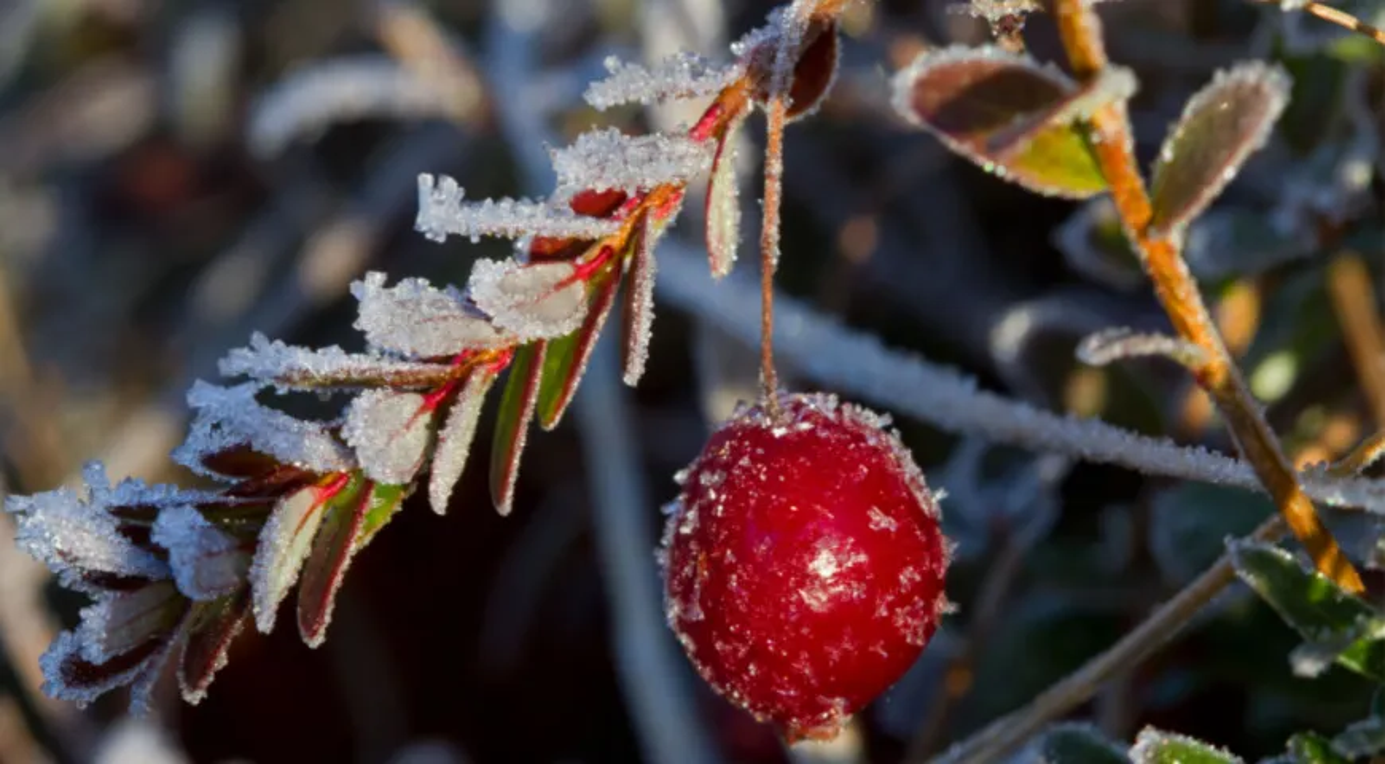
<question>Find the distance between the red-tinged leaf at <997, 110> and the camera. Roughly is fine. Write numbers in words.</question>
<answer>Three inches.</answer>
